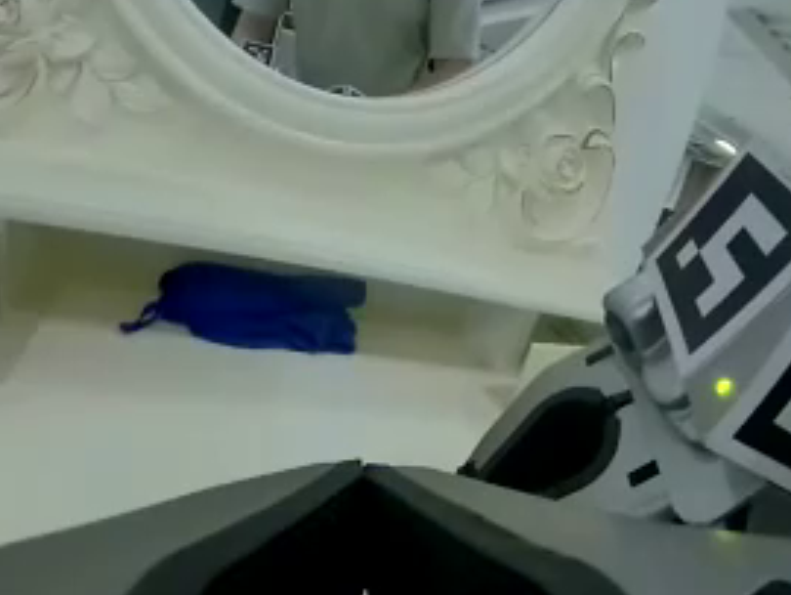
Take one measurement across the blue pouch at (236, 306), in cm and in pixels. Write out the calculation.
Actual size ≈ 15.3 cm
Edges: (157, 298), (352, 318)
Size in the image = √((352 − 157)² + (318 − 298)²) = 196 px
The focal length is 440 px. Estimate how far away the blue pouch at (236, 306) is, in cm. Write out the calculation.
Distance = focal length × actual size ÷ size in the image = 440 × 15.3 ÷ 196 = 34.3 cm
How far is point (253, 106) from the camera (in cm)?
32.6
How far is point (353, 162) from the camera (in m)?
0.372
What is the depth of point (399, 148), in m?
0.370
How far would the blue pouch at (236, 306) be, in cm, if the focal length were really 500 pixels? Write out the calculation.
Distance = focal length × actual size ÷ size in the image = 500 × 15.3 ÷ 196 = 39.0 cm
